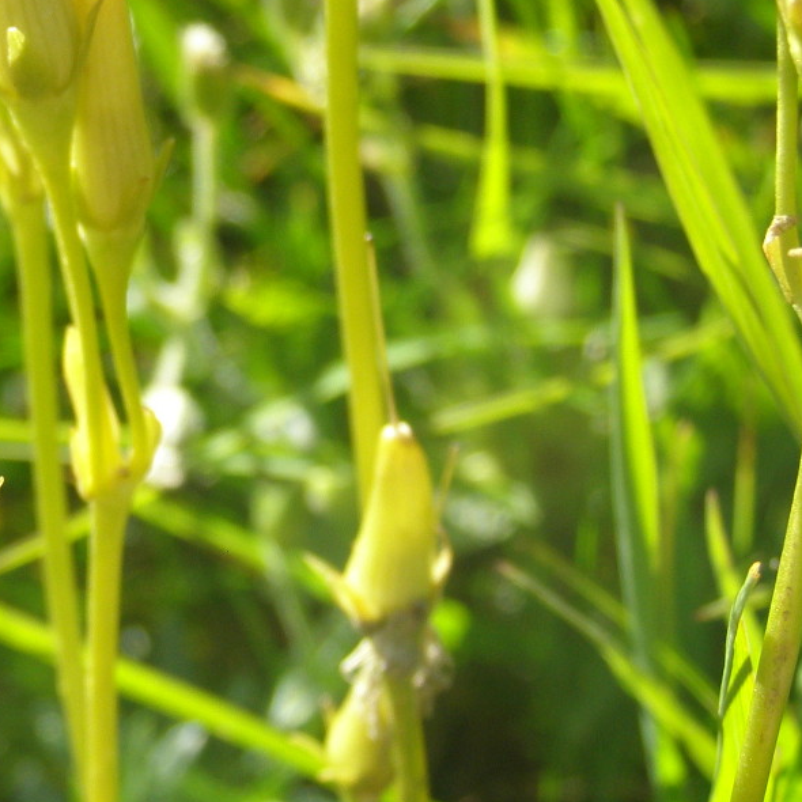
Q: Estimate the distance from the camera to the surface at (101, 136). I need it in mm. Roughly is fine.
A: 99 mm
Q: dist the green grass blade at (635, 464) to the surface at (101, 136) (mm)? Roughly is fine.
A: 32 mm
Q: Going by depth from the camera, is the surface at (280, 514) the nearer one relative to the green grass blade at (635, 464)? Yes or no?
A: No
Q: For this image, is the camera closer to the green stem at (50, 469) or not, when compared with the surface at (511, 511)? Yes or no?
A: Yes
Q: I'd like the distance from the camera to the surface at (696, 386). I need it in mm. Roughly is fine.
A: 150 mm
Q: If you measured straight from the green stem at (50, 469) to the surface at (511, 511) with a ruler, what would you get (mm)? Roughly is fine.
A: 46 mm
